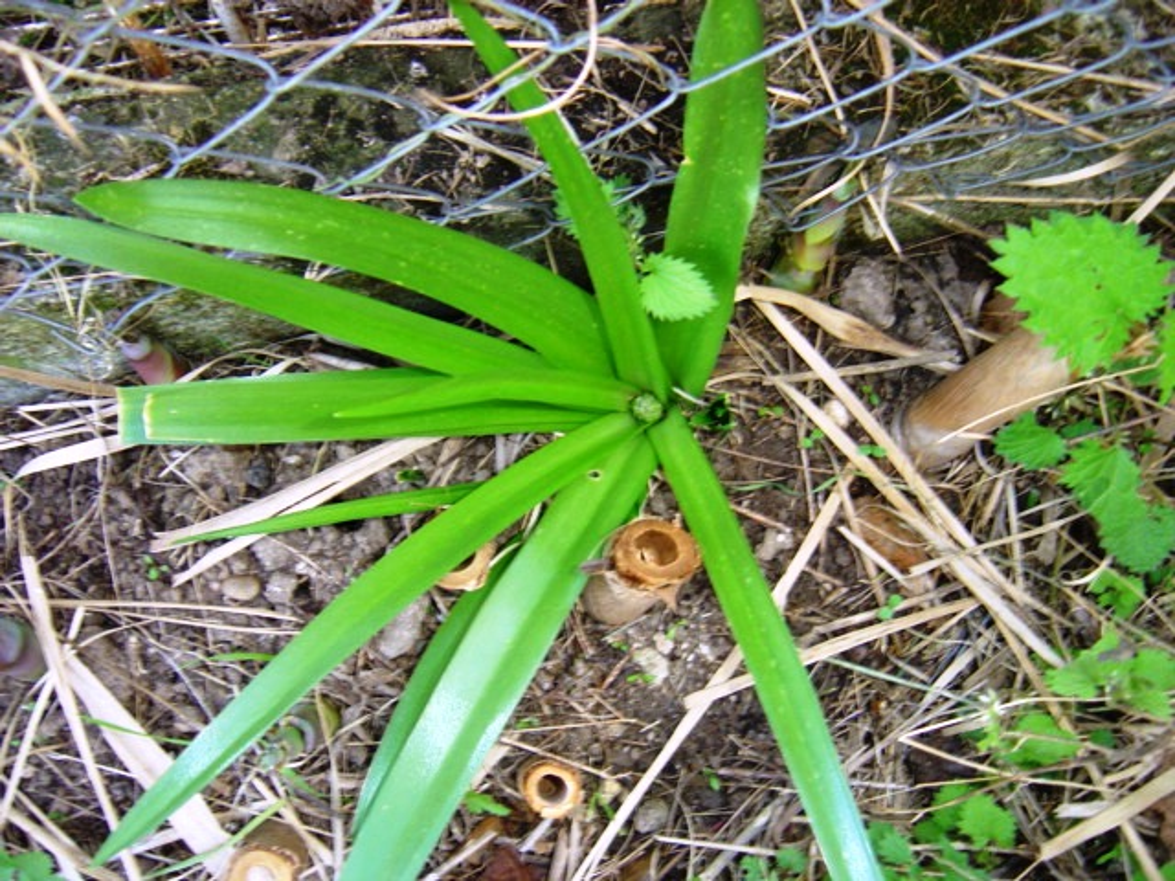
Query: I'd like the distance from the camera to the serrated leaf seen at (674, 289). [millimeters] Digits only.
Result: 620
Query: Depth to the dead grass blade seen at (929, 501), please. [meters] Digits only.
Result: 0.714
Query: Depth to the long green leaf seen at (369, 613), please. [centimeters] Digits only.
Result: 60.4
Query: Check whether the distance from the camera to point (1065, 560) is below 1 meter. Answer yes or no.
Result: Yes
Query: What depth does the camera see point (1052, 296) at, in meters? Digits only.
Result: 0.611
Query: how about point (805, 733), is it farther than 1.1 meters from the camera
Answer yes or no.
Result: No
